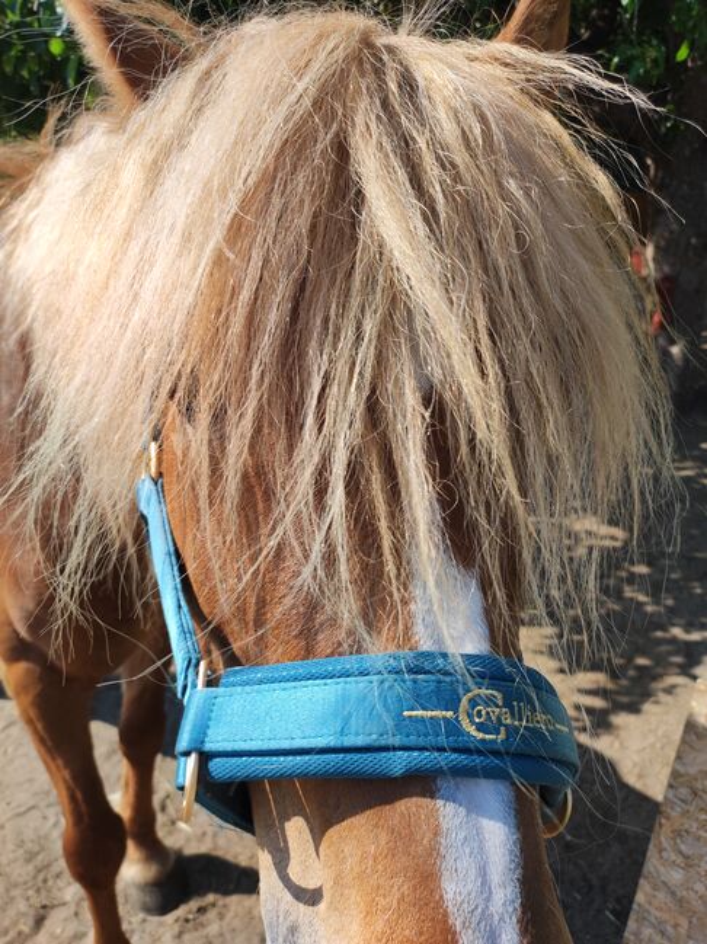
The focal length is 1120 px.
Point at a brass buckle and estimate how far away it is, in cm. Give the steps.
Pixel: (192, 762)
Opposite edges: (186, 822), (204, 659)
Apparent size = sqrt((204 - 186)**2 + (822 - 659)**2) = 164 px
Physical size ~ 7.0 cm
Distance from the camera = focal length * physical size / apparent size = 1120 * 7.0 / 164 = 47.8 cm
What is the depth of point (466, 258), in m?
0.482
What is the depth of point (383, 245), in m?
0.470
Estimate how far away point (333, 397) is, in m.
0.459
